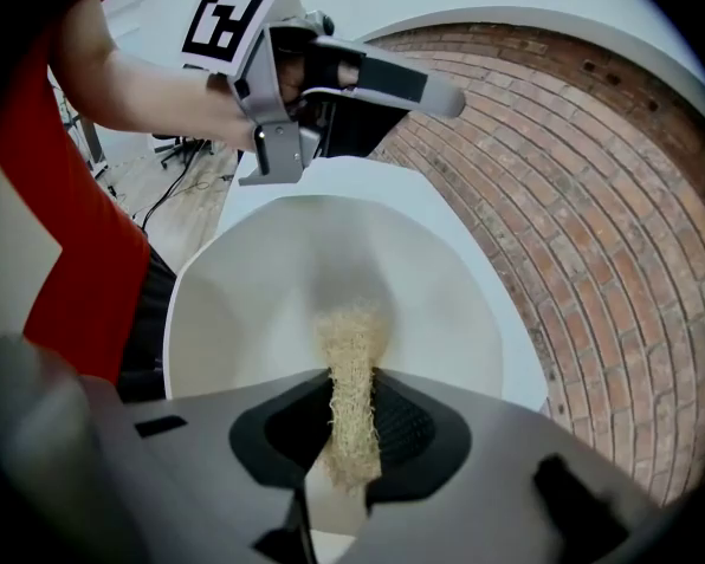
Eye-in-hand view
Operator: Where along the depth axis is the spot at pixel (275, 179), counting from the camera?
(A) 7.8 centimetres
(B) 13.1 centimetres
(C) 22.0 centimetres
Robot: (B)
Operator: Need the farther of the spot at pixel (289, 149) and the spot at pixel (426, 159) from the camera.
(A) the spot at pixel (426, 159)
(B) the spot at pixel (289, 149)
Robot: (A)
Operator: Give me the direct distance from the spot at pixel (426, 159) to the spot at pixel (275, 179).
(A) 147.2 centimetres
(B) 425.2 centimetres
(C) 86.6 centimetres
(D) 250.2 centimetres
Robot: (C)
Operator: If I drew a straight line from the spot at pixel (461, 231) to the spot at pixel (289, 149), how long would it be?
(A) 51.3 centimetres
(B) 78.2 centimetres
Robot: (A)
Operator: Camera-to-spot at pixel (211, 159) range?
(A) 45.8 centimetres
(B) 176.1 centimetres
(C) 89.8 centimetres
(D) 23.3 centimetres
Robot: (B)
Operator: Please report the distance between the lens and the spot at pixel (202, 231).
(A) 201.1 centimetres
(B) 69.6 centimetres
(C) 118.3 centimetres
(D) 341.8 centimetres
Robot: (C)
